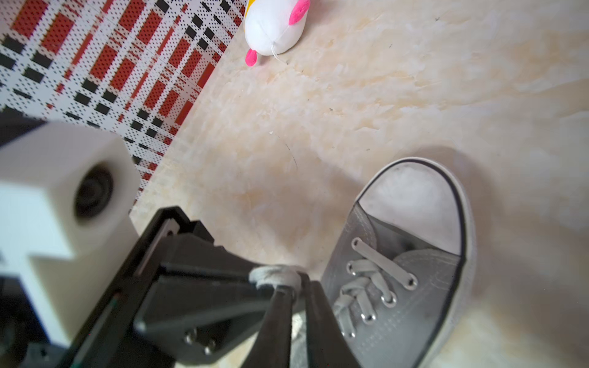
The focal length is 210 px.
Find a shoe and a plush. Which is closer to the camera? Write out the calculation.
Shoe: at (399, 274), depth ≈ 13.1 cm
Plush: at (275, 21), depth ≈ 30.2 cm
Depths: 13.1 < 30.2
Closer to the camera: shoe
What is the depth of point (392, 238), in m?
0.14
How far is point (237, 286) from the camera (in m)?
0.11
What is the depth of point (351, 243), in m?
0.16
